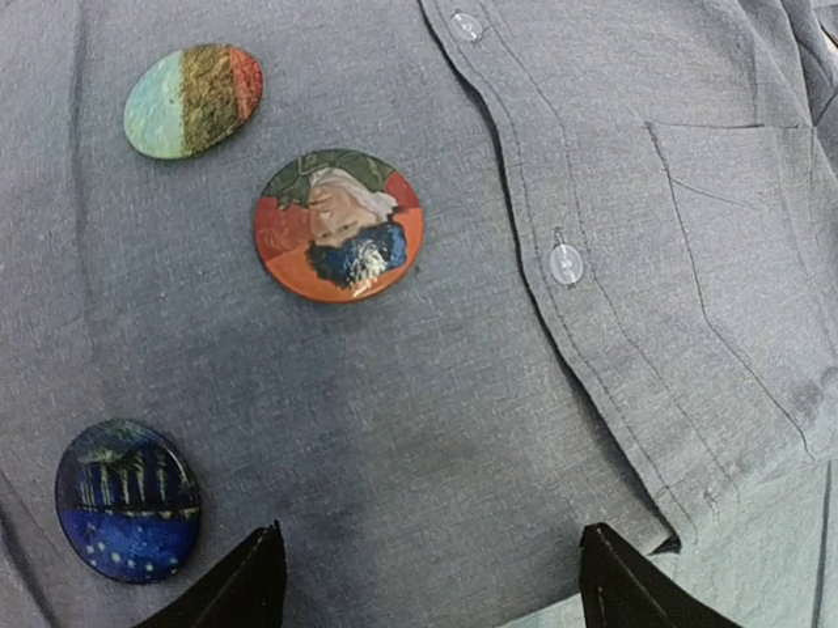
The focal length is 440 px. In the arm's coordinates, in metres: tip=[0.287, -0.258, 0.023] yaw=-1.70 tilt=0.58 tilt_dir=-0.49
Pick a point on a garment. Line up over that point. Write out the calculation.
Garment: at (435, 432)
Spot straight below the gripper: (418, 530)
Error right in the image ~ 0.006 m
Error up in the image ~ 0.027 m
Image right, in the arm's axes = (cos(yaw), sin(yaw)) = (cos(-1.70), sin(-1.70)) = (-0.129, -0.992)
Image up, in the arm's axes = (-sin(yaw), cos(yaw)) = (0.992, -0.129)
Move = error right * image right + error up * image up = 0.006 * (-0.129, -0.992) + 0.027 * (0.992, -0.129) = (0.026, -0.009) m
New position = tip + move = (0.287, -0.258) + (0.026, -0.009) = (0.313, -0.267) m
Distance to move = sqrt(0.026**2 + (-0.009)**2) = 0.028 m
Lined up before moving (within 0.02 m)? 0.028 >= 0.02, so no
